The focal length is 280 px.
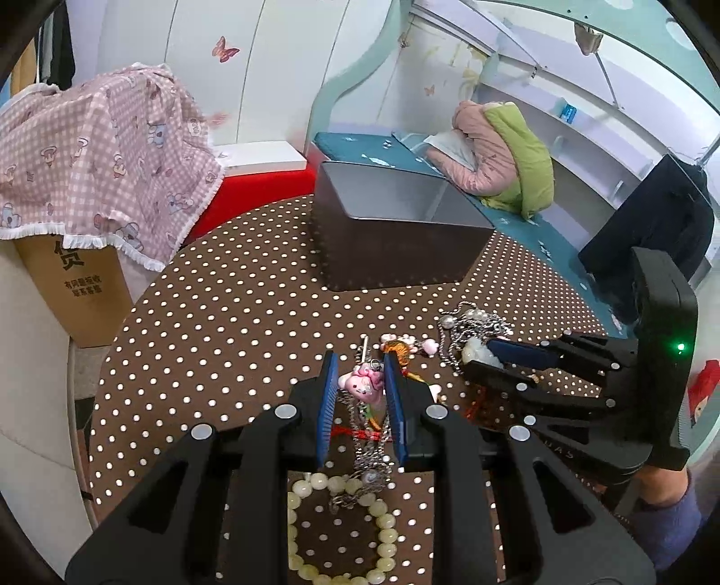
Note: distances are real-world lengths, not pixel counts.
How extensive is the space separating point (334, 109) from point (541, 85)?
134.3cm

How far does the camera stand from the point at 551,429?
0.341 feet

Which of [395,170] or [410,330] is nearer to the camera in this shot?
[410,330]

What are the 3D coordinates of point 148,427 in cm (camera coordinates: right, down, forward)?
(-11.9, 7.8, 10.7)

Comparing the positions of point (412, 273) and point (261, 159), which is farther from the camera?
point (261, 159)

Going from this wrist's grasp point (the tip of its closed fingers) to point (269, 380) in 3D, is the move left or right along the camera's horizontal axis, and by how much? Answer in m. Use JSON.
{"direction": "left", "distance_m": 0.054}

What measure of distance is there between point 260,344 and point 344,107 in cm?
149.6

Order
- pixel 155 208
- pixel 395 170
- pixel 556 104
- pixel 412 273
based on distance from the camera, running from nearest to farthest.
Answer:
pixel 412 273 → pixel 395 170 → pixel 155 208 → pixel 556 104

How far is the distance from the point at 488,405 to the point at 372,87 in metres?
1.595

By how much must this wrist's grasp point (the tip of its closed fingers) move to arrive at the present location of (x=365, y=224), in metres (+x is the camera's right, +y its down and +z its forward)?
(0.003, -0.076, 0.042)

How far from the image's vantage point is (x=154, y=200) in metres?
0.655

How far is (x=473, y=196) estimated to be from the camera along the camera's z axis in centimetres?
123.5

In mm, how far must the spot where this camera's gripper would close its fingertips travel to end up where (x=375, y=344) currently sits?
61

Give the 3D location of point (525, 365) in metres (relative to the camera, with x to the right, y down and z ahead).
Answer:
(0.125, 0.057, 0.177)

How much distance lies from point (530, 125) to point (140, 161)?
1.953 m

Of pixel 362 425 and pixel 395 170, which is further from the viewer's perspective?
pixel 395 170

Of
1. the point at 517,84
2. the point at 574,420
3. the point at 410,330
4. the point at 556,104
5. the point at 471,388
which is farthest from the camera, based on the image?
the point at 517,84

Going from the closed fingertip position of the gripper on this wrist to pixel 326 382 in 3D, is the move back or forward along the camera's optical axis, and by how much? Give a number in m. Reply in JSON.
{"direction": "back", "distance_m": 0.033}

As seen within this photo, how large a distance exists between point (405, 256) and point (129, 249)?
0.660m

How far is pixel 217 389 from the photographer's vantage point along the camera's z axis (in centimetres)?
13.8

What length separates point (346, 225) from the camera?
17.2 centimetres

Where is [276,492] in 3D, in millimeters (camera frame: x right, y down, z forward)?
(-19, 47, 49)

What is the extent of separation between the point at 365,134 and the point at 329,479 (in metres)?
1.674

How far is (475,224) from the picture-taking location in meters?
0.242

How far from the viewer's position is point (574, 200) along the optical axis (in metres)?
1.205

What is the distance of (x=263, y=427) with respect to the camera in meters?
0.070

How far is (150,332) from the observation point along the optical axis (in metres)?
0.146
